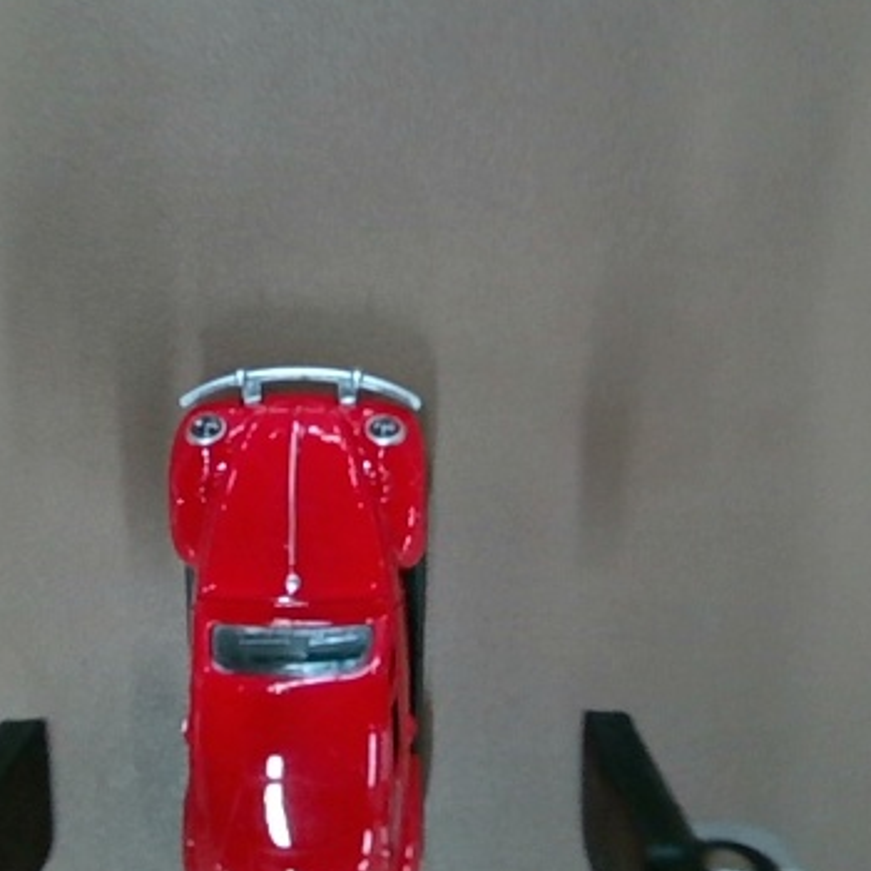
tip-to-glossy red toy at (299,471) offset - 0.1 in to the left, then 1.9 in up, then 0.5 in back
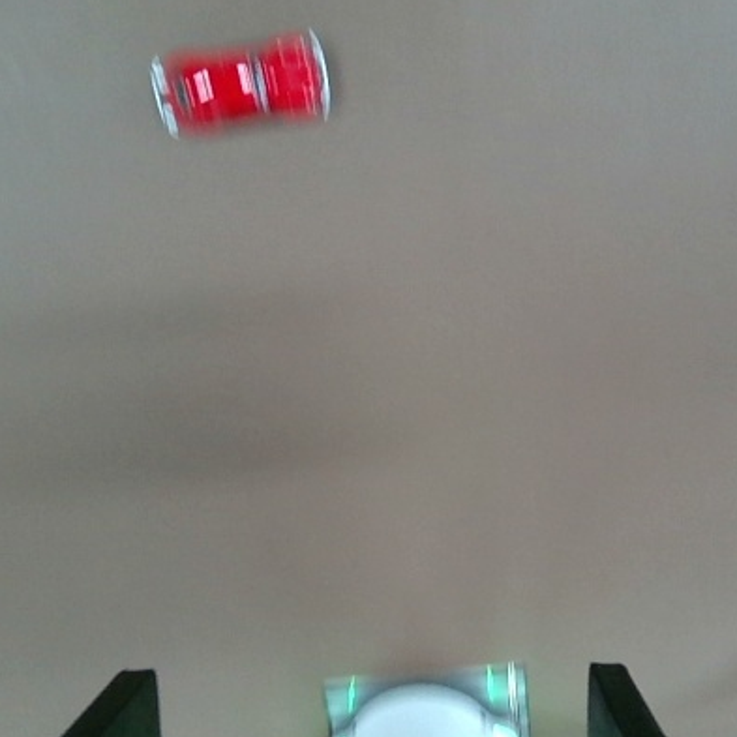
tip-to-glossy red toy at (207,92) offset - 5.4 in to the left, then 9.6 in up, then 13.6 in forward
